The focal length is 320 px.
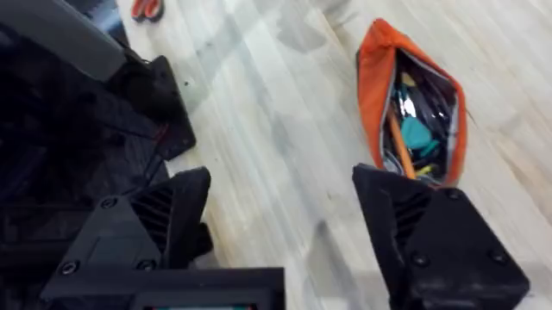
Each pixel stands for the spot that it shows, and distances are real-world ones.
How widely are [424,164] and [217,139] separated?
1.045ft

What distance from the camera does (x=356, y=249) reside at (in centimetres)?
41.9

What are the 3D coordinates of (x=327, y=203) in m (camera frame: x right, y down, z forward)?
(0.067, 0.075, 0.445)

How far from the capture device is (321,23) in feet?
1.67

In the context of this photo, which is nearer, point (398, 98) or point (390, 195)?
point (390, 195)

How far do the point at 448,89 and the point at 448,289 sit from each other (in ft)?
0.96

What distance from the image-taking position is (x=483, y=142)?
393 millimetres

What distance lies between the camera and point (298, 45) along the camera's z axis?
1.689ft

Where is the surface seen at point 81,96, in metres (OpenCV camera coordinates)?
(-1.262, -0.348, 2.006)

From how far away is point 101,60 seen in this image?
1.323 ft

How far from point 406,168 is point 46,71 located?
2604mm

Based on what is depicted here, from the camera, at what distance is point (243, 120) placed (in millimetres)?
521

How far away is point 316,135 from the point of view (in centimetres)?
47.2

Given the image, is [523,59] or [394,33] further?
[523,59]

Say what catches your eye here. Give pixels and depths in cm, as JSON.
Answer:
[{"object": "slim orange pen", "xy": [396, 141], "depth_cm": 38.2}, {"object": "bag", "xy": [372, 77], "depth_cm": 39.2}]

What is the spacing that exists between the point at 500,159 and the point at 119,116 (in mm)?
1926

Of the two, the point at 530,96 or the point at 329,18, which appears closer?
the point at 530,96

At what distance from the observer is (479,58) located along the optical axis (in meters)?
0.42
